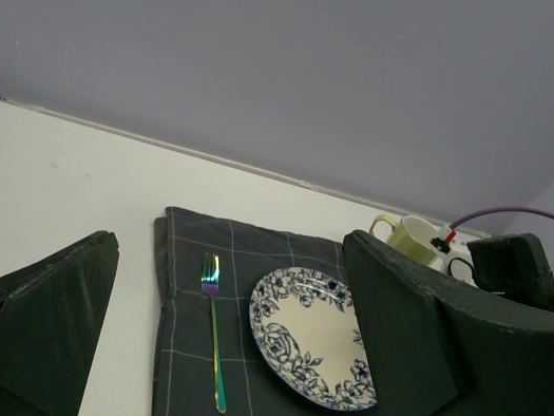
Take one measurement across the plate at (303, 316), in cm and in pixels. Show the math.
Actual size ≈ 20.2 cm
Edge pixels: (290, 267), (325, 406)
Apparent size = √((325 − 290)² + (406 − 267)²) = 143 px
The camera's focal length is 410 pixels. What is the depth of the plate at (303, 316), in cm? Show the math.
Distance = focal length × actual size ÷ apparent size = 410 × 20.2 ÷ 143 = 57.9 cm
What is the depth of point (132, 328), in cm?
47.4
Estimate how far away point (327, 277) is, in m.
0.640
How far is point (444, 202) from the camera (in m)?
0.964
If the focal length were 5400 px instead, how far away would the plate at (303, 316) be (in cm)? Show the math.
Distance = focal length × actual size ÷ apparent size = 5400 × 20.2 ÷ 143 = 762.8 cm
